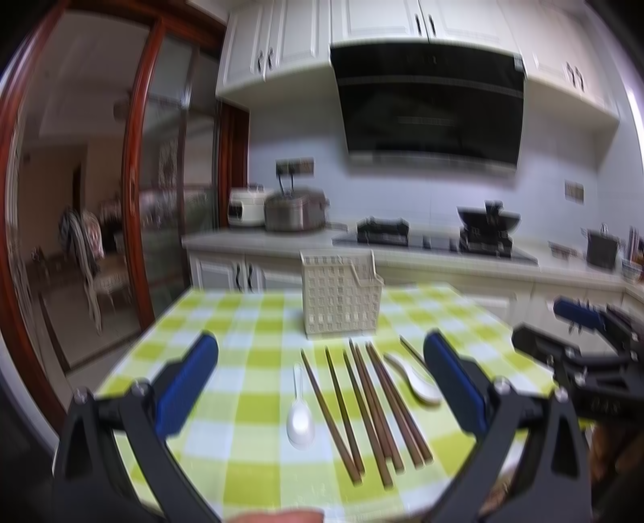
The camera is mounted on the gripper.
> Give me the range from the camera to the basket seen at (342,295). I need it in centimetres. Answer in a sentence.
The camera sees the basket seen at (342,295) at a depth of 44.2cm.
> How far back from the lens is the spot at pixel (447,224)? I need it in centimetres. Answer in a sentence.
Seen from the camera, the spot at pixel (447,224) lies at a depth of 120.9cm.
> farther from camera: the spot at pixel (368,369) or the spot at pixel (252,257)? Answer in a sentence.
Given the spot at pixel (368,369) and the spot at pixel (252,257), the farther one from the lens is the spot at pixel (252,257).
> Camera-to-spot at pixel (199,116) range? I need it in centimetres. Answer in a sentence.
The distance between the lens and the spot at pixel (199,116) is 121.6cm.
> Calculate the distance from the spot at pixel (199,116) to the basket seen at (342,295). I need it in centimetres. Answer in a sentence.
The distance of the spot at pixel (199,116) from the basket seen at (342,295) is about 148.8cm.
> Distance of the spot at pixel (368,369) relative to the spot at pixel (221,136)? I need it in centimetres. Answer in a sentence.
Taking depth into account, the spot at pixel (221,136) and the spot at pixel (368,369) are 163.4cm apart.
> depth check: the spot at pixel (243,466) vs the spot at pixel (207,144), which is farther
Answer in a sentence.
For the spot at pixel (243,466) versus the spot at pixel (207,144), the deeper object is the spot at pixel (207,144).
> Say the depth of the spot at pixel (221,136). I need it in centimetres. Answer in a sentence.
The picture puts the spot at pixel (221,136) at a depth of 140.1cm.
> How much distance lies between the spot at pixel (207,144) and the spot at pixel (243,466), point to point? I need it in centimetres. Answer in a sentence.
In the real scene, the spot at pixel (207,144) and the spot at pixel (243,466) are separated by 167.4cm, point to point.
